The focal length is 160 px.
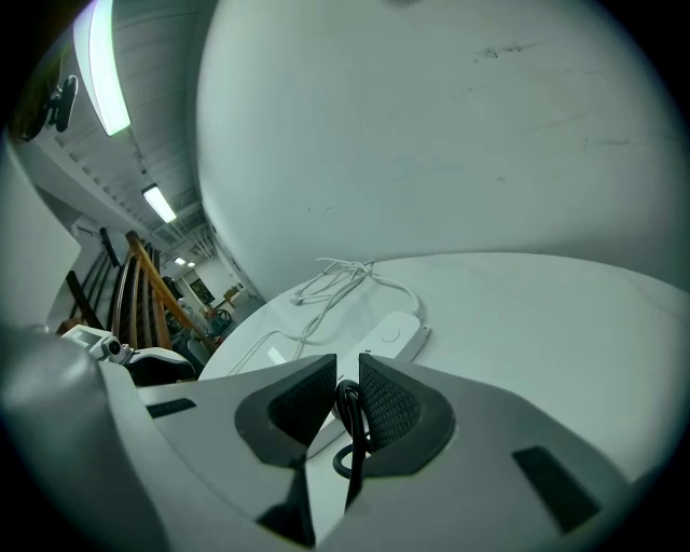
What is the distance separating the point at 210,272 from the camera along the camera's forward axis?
3411 mm

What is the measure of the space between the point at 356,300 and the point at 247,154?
30.67 inches

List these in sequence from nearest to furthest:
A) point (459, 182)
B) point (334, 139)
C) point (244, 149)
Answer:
point (459, 182)
point (334, 139)
point (244, 149)

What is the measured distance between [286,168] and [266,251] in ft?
2.52

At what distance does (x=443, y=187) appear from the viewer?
0.24 meters

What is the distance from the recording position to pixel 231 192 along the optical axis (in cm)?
93.7

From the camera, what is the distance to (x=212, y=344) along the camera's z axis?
6.775 feet

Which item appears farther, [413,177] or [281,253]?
[281,253]

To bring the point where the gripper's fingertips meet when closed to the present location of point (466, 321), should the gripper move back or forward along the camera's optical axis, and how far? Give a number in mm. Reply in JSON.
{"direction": "forward", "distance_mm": 66}

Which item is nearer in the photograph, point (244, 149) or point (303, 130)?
point (303, 130)

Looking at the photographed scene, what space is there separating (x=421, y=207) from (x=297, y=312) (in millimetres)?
384

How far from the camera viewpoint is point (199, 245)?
3.27m

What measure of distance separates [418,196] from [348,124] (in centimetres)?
21.5

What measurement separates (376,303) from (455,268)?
0.521 feet

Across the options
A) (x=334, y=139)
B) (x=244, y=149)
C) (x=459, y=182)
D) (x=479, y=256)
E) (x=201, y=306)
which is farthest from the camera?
(x=201, y=306)

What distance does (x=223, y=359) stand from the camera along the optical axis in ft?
1.25

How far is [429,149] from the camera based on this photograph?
0.721ft

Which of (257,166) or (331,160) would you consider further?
(257,166)

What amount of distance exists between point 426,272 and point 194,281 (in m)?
4.83

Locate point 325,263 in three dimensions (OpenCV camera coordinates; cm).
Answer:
(-8.8, -4.7, 67.3)

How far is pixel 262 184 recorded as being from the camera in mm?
625

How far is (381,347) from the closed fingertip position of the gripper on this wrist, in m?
0.08

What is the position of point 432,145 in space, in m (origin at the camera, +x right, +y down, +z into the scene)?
(0.146, -0.220, 0.212)

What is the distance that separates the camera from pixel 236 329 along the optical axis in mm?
530

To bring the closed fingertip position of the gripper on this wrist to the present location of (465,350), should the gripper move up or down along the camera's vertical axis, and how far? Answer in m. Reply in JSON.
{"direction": "down", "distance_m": 0.030}

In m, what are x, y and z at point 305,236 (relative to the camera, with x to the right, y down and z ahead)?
(-0.166, -0.157, 0.646)

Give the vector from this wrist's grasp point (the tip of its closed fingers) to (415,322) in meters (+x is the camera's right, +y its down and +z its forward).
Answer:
(0.088, 0.003, 0.071)
